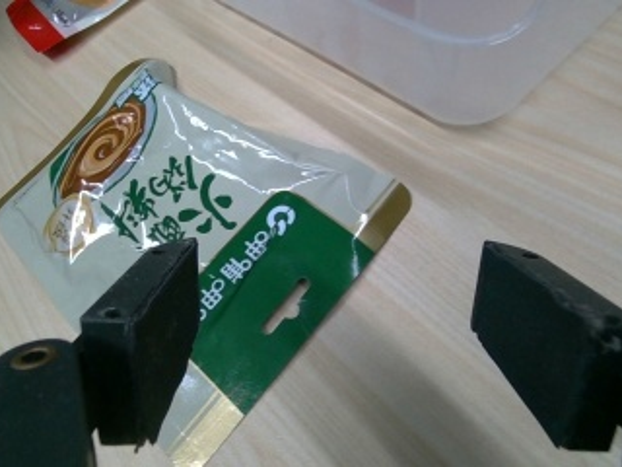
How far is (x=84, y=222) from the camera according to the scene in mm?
188

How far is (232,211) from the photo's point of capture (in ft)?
0.574

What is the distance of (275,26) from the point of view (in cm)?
22.7

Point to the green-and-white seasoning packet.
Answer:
(173, 234)

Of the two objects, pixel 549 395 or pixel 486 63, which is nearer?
pixel 549 395

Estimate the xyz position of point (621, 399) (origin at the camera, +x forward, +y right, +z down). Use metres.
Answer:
(0.067, 0.048, 0.026)

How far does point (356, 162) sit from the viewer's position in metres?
0.174

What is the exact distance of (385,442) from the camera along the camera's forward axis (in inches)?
5.11

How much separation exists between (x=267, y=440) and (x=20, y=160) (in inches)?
8.29

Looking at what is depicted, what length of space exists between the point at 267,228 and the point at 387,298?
0.177 feet

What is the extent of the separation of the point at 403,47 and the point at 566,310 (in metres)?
0.111

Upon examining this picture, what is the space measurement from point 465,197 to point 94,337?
0.453 feet

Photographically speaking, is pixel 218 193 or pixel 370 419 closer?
pixel 370 419

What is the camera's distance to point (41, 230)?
7.68 inches

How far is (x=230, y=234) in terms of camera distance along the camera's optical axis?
17.0cm

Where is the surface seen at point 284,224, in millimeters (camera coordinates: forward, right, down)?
(167, -10, -3)

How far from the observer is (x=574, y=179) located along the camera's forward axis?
0.155 m

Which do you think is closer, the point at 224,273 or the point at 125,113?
the point at 224,273
